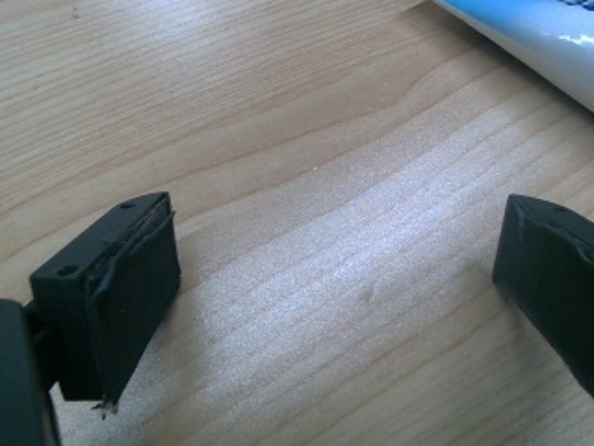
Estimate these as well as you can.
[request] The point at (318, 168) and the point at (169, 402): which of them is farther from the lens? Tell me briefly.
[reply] Looks like the point at (318, 168).
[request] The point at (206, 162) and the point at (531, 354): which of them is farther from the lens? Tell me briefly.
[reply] Looks like the point at (206, 162).
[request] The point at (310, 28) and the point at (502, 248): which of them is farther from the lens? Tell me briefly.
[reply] Looks like the point at (310, 28).
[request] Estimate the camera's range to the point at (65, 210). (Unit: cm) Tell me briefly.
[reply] 11 cm from the camera.
